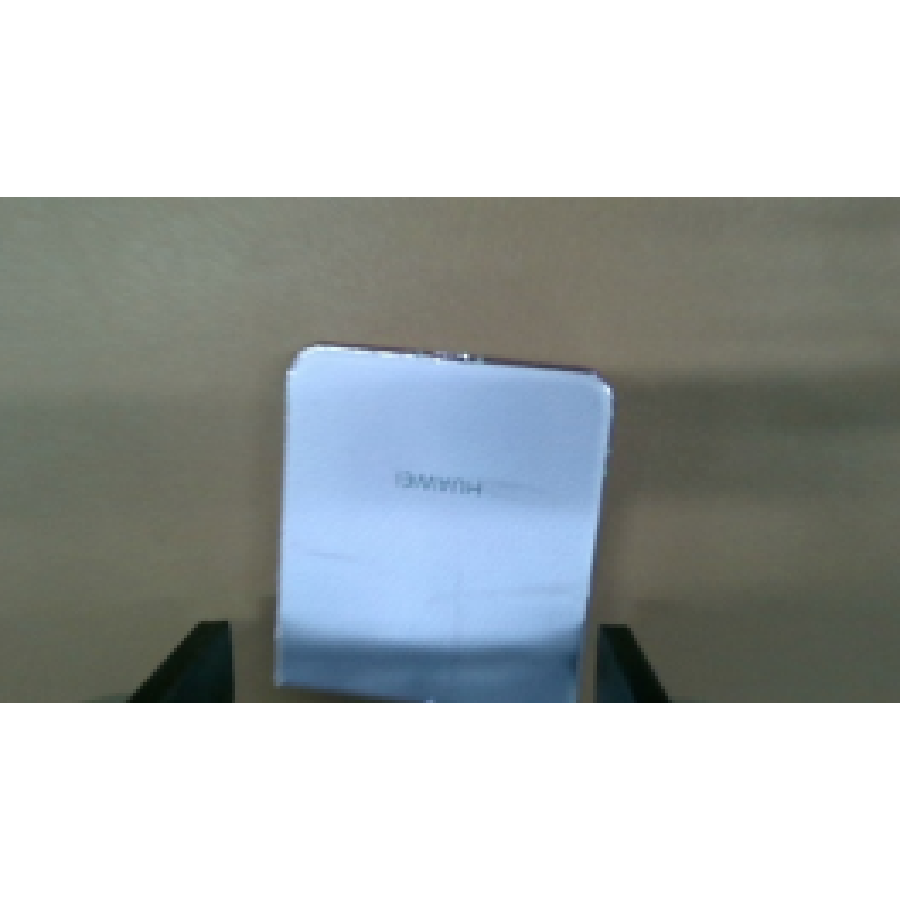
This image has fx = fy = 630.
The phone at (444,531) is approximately 7.5 centimetres in width.
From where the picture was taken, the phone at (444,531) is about 14.7 centimetres away.
